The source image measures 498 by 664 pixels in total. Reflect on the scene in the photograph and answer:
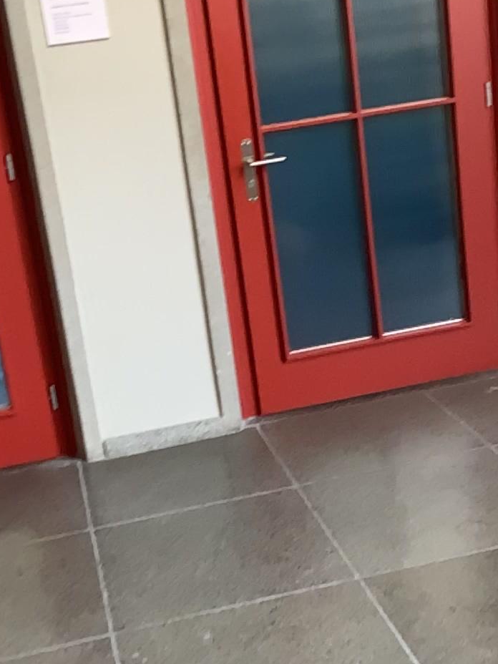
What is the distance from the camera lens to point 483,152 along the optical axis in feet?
14.4

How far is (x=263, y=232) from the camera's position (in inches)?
169

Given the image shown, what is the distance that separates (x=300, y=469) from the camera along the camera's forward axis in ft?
12.9

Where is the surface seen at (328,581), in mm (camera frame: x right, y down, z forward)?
(217, 687, 3149)

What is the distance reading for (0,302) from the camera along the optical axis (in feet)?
13.5

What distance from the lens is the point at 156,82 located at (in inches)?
158

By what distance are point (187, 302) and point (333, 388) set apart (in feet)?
2.29

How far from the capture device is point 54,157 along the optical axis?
13.0 feet

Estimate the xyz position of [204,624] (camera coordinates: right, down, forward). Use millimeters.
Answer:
(-118, 769, 3010)

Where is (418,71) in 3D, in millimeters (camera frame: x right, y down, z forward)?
(640, -981, 4298)

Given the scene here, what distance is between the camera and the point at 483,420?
13.7ft

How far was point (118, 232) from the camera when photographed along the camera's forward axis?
4094 mm

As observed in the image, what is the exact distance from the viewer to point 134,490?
12.9 ft
